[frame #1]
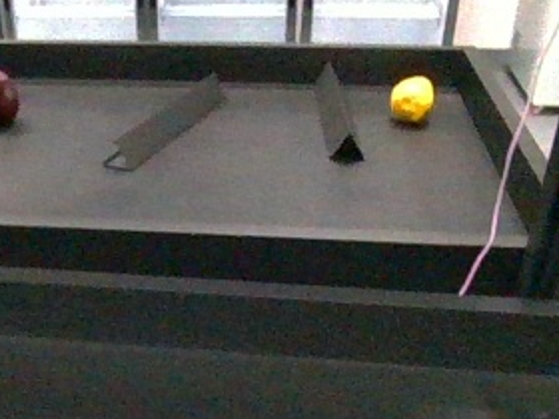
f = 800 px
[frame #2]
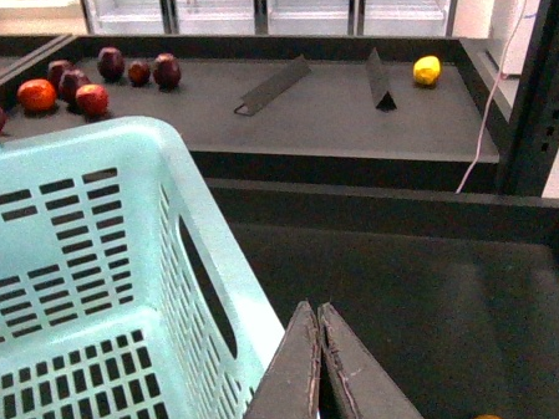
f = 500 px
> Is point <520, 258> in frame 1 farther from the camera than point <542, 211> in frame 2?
Yep
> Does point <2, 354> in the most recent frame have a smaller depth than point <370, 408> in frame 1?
Yep
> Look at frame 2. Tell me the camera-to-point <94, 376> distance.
0.417 m
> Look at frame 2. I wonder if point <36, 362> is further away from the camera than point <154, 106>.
Nope
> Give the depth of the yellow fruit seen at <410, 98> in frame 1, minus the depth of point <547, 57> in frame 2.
0.815 m
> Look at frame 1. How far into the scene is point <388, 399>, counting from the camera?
0.762 m
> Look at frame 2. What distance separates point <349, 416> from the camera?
0.071 m
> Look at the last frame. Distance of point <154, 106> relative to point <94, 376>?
1.013 m
